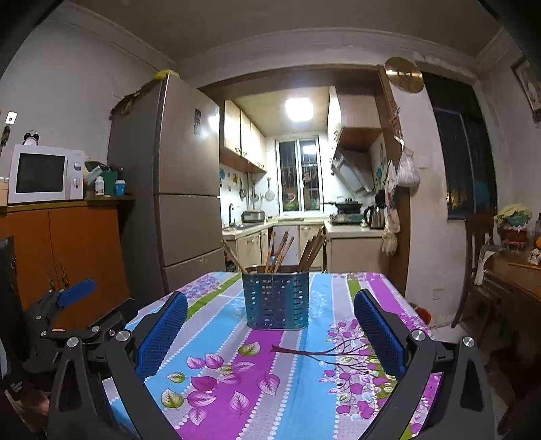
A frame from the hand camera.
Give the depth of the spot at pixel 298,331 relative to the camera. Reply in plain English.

1.4 ft.

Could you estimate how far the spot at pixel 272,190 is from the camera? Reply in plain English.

Its depth is about 11.9 ft.

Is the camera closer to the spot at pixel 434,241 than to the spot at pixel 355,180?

Yep

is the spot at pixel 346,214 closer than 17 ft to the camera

Yep

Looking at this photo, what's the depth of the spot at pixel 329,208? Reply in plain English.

That's 11.4 ft.

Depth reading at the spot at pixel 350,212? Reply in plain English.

Roughly 7.1 ft from the viewpoint.

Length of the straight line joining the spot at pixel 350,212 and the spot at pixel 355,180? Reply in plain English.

Estimated: 1.5 ft.

